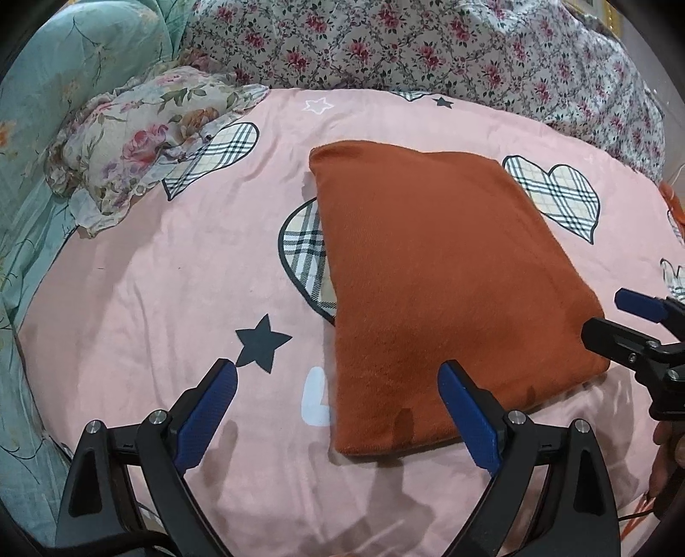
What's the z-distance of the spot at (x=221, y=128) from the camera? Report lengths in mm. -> 380 mm, roughly.
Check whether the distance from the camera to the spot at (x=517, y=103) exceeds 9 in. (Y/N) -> Y.
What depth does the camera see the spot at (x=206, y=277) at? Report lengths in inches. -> Close to 8.7 in.
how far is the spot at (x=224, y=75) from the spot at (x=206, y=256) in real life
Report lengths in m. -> 0.492 m
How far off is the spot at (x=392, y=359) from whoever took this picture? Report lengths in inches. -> 5.6 in from the camera.
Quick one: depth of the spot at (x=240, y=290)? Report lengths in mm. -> 212 mm or so.
